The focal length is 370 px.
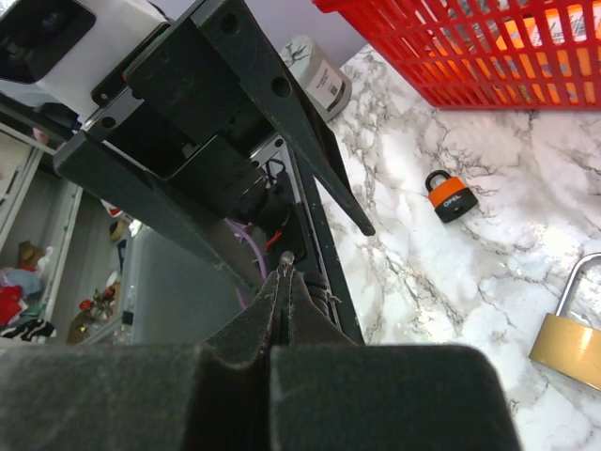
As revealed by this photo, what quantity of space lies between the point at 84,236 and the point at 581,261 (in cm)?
293.9

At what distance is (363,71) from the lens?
26.00 inches

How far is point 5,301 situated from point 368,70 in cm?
204.2

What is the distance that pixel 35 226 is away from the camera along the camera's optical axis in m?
2.36

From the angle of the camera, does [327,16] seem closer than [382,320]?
No

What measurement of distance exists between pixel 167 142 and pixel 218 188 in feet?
0.13

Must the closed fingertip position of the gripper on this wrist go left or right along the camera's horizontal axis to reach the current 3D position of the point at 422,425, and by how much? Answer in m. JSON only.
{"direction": "right", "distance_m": 0.016}

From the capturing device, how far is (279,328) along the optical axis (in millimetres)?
88

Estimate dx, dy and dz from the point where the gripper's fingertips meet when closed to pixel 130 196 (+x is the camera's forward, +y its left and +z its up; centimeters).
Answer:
(1.9, 7.2, 3.4)

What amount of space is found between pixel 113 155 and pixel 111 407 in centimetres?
15.5

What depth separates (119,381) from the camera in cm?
3.2

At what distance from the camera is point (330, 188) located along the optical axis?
174 mm

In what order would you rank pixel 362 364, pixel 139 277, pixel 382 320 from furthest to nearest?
pixel 139 277, pixel 382 320, pixel 362 364

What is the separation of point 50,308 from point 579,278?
223.7cm

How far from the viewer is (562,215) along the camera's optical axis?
0.36m

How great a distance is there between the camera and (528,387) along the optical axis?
32.7 centimetres

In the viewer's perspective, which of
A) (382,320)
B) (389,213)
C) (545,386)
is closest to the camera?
(545,386)

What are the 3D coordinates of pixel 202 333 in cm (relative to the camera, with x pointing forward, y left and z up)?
(66.0, 18.1, -18.9)

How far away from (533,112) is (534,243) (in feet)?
0.54

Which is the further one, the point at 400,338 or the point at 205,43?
the point at 400,338

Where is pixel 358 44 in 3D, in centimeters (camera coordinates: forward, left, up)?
(71.3, -10.8, 35.5)

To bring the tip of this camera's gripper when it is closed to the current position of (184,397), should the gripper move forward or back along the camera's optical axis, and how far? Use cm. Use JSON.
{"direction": "back", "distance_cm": 11.6}

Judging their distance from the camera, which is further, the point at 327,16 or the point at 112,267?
the point at 112,267

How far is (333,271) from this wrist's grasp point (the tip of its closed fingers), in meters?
0.38

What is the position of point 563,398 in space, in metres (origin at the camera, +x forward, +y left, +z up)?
(0.308, -0.221, -0.145)

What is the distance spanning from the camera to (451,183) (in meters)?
0.43

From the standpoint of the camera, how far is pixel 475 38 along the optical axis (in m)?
0.34
